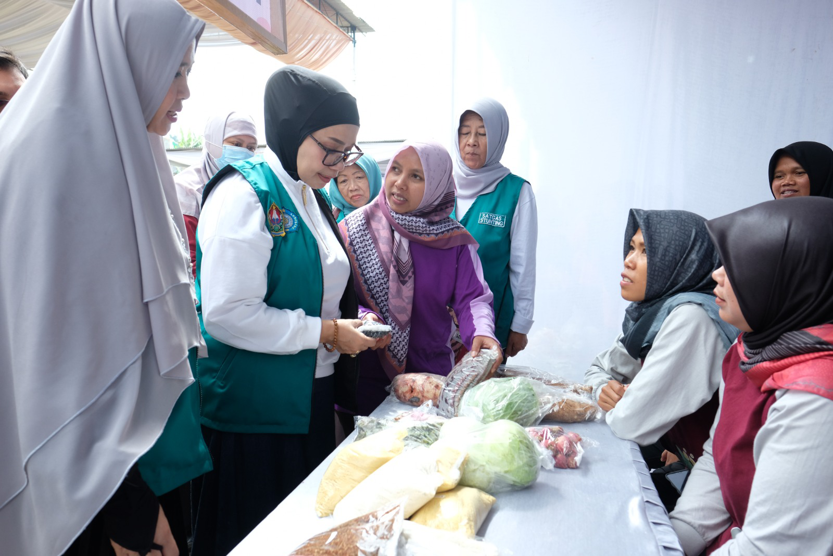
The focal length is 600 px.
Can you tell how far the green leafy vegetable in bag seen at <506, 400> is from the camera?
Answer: approx. 4.9 ft
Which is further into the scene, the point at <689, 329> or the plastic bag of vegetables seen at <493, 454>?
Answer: the point at <689, 329>
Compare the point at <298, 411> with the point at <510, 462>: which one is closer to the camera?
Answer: the point at <510, 462>
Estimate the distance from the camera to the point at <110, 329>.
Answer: approx. 3.5 ft
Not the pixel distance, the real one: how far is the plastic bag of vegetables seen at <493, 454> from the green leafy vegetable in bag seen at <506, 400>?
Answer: approx. 1.0 ft
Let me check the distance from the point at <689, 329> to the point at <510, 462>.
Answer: approx. 2.1 ft
